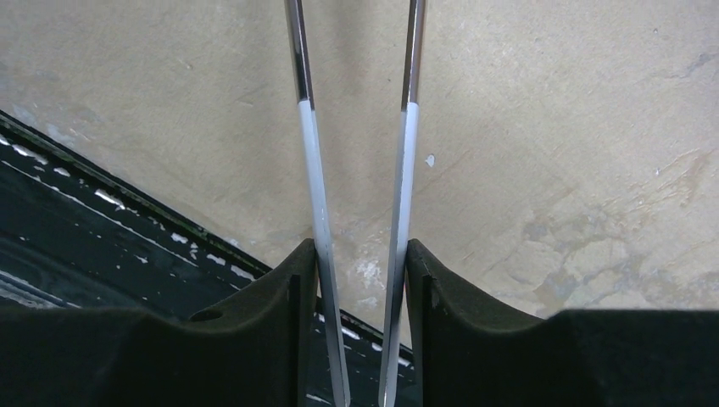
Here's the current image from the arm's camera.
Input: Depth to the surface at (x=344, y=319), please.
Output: 21.2 cm
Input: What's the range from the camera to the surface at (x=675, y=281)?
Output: 24.5 cm
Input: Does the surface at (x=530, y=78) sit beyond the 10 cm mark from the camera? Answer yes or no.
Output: yes
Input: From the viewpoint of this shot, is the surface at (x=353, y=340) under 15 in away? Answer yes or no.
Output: yes
